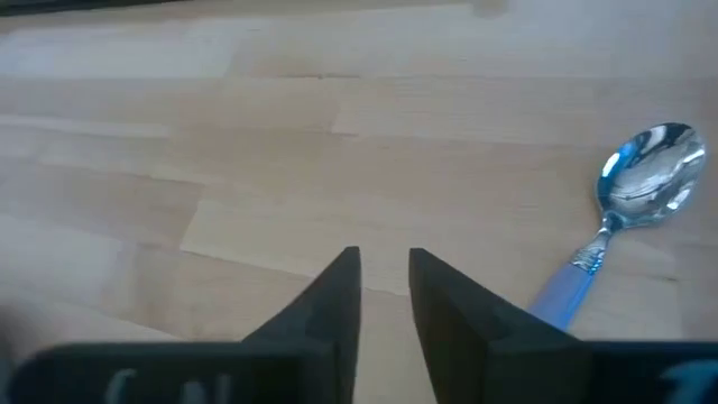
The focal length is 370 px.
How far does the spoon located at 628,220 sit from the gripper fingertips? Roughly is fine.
About 5in.
